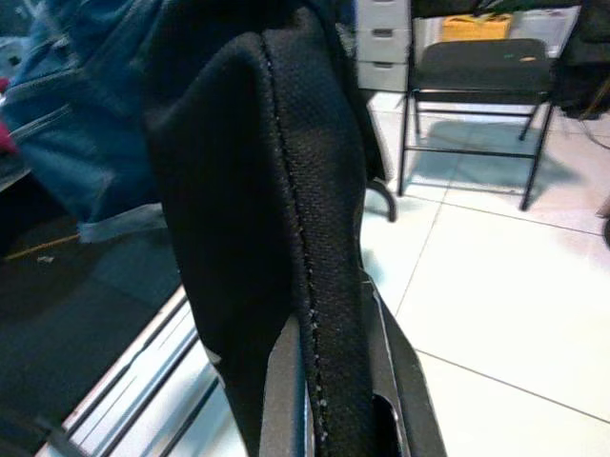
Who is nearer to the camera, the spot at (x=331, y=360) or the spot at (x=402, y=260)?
The spot at (x=331, y=360).
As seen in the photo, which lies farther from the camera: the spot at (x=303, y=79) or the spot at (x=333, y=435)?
The spot at (x=303, y=79).
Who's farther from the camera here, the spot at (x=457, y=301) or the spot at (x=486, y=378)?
The spot at (x=457, y=301).
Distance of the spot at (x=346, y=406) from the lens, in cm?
6.4 cm.
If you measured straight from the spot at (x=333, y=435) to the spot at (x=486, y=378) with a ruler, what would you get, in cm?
96.4 cm.
